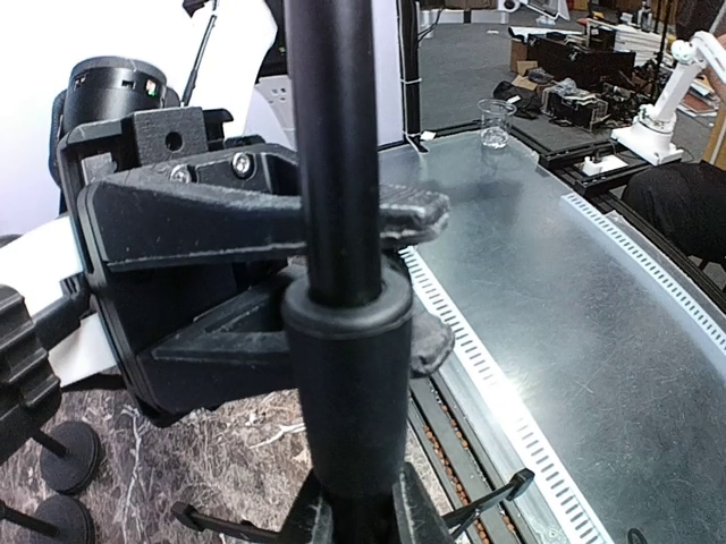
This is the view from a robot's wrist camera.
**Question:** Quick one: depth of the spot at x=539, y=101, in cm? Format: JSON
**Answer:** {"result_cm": 281.1}

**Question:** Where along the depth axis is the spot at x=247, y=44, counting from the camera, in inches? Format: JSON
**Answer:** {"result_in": 9.8}

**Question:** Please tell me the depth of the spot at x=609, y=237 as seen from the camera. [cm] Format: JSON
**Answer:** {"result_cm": 57.8}

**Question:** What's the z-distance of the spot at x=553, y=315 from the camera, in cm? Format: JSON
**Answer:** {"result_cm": 48.4}

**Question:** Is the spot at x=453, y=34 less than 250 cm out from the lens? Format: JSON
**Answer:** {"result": false}

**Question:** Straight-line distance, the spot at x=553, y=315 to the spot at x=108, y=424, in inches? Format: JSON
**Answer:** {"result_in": 24.6}

